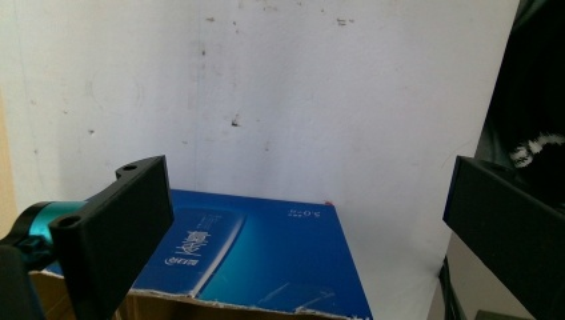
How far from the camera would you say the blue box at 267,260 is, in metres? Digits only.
0.21
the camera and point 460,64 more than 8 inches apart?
yep
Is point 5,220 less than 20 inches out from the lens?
yep
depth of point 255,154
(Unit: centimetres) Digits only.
32
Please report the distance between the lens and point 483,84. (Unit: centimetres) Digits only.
29
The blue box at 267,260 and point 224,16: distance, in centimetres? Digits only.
23
